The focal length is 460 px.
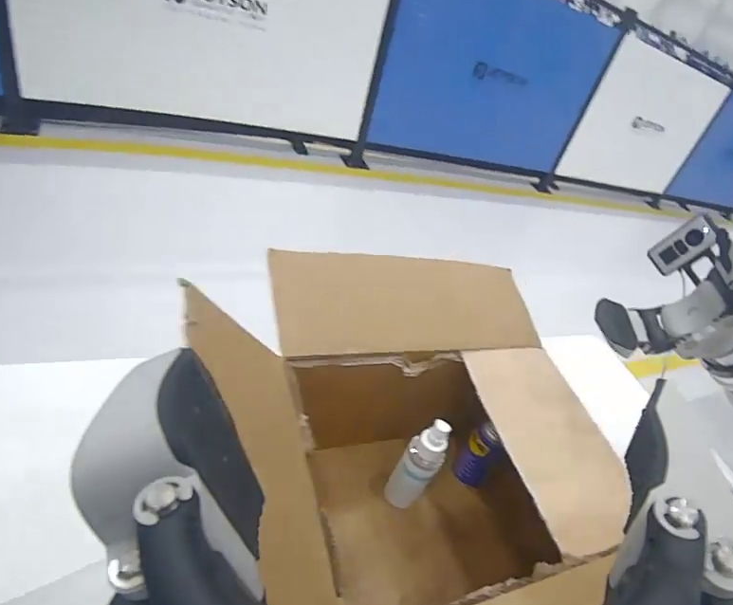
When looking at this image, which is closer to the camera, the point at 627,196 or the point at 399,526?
the point at 399,526

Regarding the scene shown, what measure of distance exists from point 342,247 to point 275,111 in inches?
33.29

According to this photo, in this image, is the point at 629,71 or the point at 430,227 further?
the point at 629,71

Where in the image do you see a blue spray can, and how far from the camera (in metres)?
(474,454), 0.486 metres

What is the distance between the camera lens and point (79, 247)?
5.115 feet

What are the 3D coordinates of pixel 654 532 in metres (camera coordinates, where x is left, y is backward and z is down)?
(-0.051, -0.070, 0.041)

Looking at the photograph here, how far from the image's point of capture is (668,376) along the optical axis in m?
1.84

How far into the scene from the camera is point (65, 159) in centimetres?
194.5

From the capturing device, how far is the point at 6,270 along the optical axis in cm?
140.3

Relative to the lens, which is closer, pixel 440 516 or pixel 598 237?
pixel 440 516

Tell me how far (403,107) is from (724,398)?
2.15m

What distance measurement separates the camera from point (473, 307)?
20.38 inches

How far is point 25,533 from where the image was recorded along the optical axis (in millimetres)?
404

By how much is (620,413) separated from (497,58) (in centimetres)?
232.9

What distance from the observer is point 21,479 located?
1.445ft

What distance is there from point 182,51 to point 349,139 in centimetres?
83.3

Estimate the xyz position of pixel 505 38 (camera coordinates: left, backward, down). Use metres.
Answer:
(-0.718, -2.414, -1.370)

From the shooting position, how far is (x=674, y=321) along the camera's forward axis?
0.39 meters
